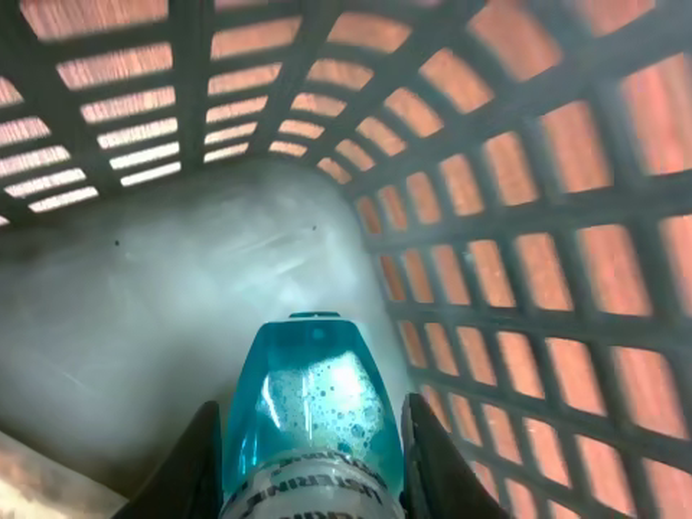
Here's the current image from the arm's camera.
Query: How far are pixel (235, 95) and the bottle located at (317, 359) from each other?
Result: 10.3 cm.
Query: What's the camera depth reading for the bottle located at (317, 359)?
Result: 8.9 cm.
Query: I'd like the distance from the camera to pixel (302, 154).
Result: 22.1 cm.
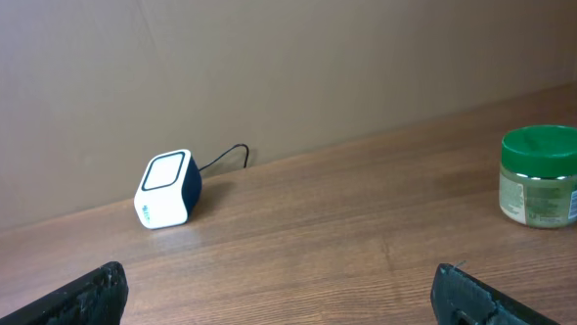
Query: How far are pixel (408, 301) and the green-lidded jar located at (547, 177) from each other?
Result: 16.8 cm.
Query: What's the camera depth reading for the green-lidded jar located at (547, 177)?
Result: 28.9 cm.
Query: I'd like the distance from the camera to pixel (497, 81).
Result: 58.6 cm.
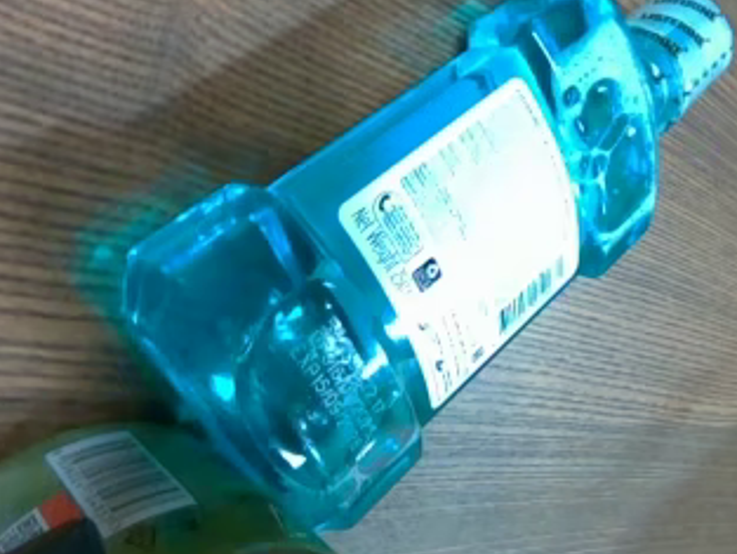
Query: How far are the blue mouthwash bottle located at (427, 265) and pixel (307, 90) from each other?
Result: 4.9 cm.
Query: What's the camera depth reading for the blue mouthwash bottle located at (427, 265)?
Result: 16.0 cm.
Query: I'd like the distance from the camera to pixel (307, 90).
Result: 17.5 cm.
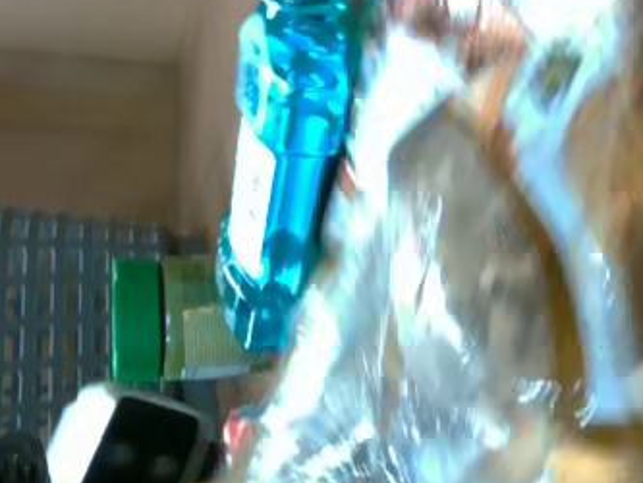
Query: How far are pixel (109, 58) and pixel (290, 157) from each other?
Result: 82.6 cm.
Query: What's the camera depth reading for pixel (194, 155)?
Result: 69.6 cm.
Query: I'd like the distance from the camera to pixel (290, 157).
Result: 21.9 cm.
